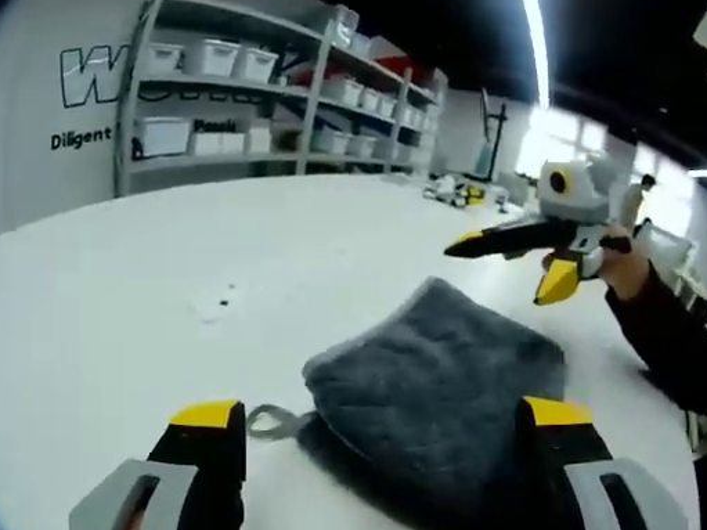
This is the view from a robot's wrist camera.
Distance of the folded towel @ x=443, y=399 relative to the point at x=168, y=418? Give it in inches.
~7.3 inches.
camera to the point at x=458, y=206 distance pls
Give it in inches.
~41.8 inches.
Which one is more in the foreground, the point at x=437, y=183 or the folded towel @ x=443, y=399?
The folded towel @ x=443, y=399.
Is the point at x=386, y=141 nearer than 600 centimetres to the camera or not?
Yes.
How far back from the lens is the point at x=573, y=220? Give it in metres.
~0.241 metres.
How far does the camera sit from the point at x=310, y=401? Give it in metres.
~0.200 metres.
